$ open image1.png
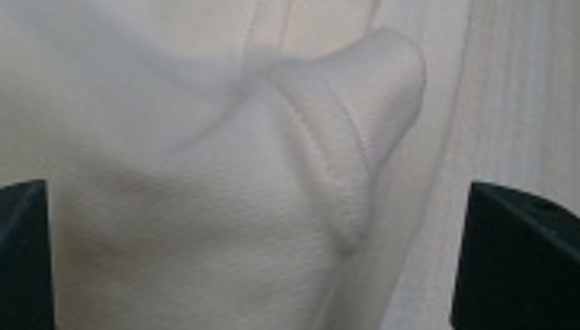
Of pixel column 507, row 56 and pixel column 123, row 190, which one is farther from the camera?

pixel column 507, row 56

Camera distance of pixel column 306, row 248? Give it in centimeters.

10.5

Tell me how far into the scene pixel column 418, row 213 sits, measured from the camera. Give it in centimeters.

15.3

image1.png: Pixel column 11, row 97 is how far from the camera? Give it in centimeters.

12.2

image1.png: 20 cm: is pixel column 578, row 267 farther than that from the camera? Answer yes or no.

No.

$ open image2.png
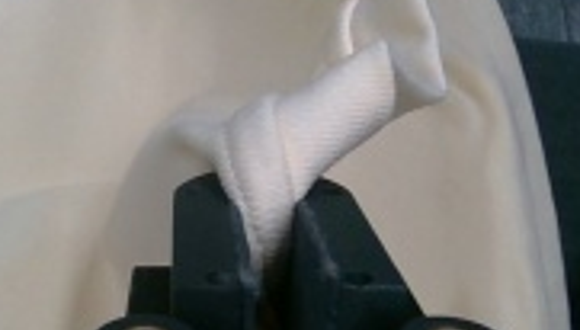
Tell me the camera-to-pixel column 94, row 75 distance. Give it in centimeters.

23.0

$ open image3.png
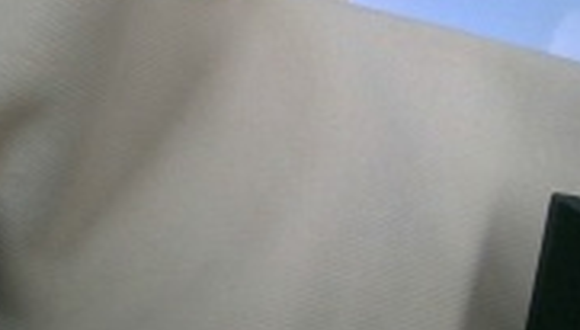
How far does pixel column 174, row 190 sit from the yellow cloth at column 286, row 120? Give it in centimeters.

2.8

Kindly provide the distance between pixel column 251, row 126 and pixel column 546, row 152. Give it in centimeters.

4.8

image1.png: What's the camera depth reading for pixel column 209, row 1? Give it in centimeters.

16.0

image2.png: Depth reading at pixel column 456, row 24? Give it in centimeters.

26.8

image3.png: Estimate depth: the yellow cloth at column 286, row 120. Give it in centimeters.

11.4

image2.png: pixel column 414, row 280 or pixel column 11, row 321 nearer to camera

pixel column 11, row 321

